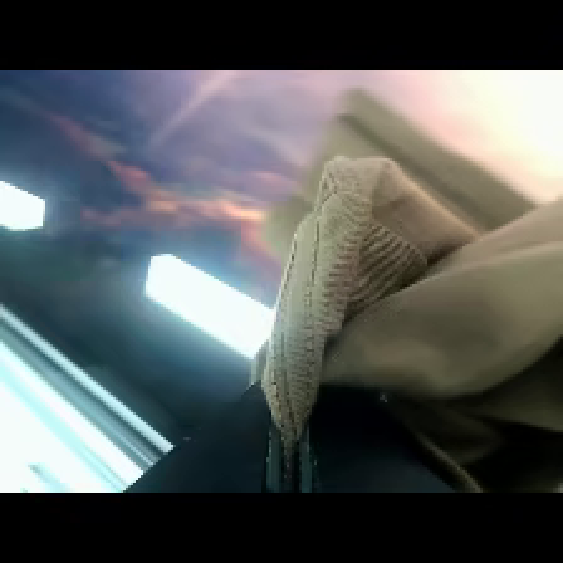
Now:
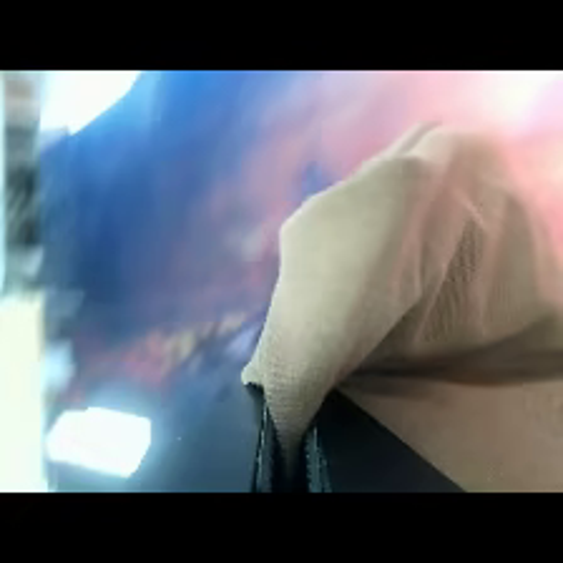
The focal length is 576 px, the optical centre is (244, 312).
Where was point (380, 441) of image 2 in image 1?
on the gripper
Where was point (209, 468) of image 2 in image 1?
on the gripper
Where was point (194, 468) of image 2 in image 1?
on the gripper
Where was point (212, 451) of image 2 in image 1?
on the gripper
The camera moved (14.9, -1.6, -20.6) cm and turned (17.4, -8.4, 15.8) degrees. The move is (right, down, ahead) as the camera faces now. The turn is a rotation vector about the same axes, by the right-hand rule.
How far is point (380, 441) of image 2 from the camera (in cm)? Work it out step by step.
Match in image 1: it moves with the camera, so can't triangulate
Depth by eye ≈ 12.4 cm
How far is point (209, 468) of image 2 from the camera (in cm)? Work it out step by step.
Match in image 1: it moves with the camera, so can't triangulate
Depth by eye ≈ 11.0 cm
